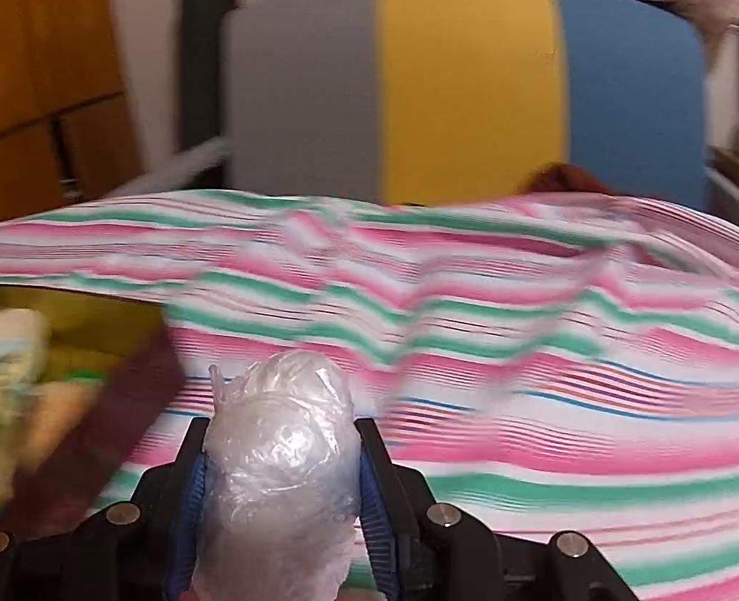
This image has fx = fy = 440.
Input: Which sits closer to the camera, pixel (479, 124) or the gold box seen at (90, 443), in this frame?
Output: That's the gold box seen at (90, 443).
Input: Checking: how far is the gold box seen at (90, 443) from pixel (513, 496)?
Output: About 19.2 centimetres apart.
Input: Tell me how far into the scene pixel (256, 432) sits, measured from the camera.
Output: Approximately 9.4 centimetres.
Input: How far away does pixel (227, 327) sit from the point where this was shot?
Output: 28.7 centimetres, roughly.
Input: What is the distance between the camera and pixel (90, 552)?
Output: I'd say 5.4 centimetres.
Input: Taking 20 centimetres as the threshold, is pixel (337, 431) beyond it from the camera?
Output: no
